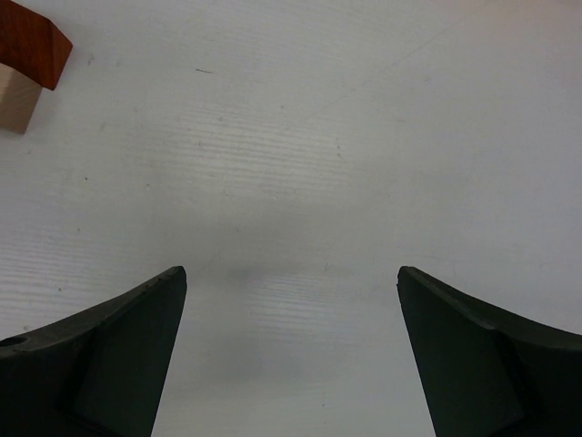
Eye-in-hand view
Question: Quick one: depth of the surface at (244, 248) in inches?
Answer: 8.7

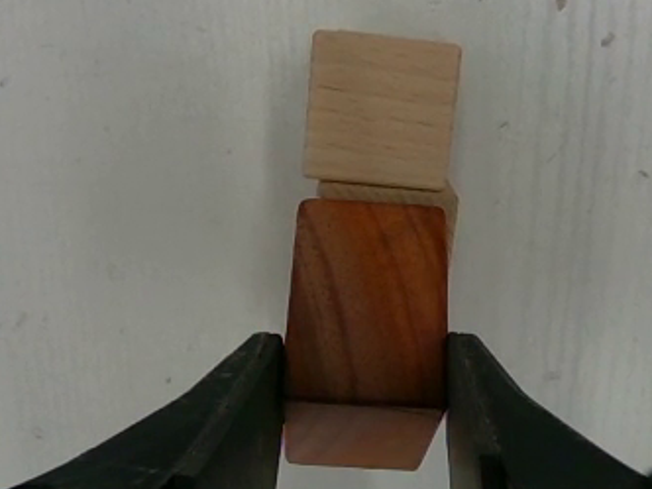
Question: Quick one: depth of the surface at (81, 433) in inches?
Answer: 9.0

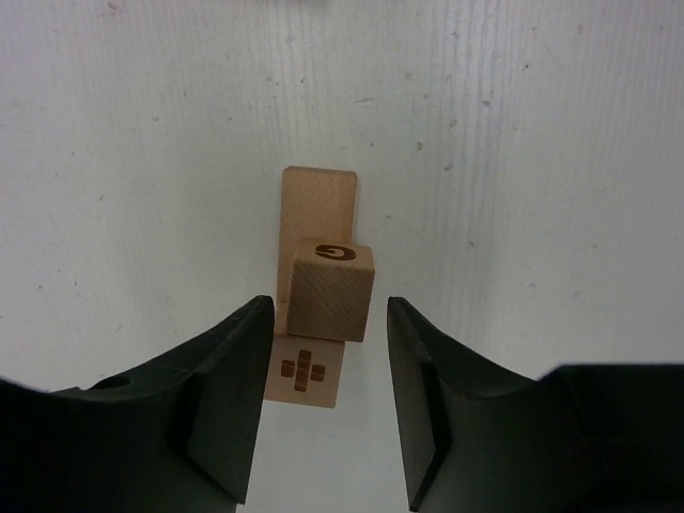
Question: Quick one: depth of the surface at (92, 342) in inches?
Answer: 8.1

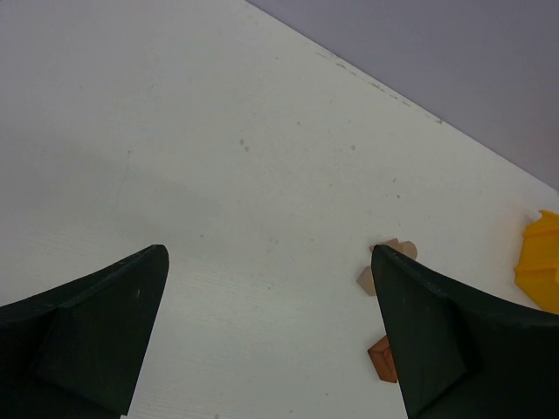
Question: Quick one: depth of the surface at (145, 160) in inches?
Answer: 15.1

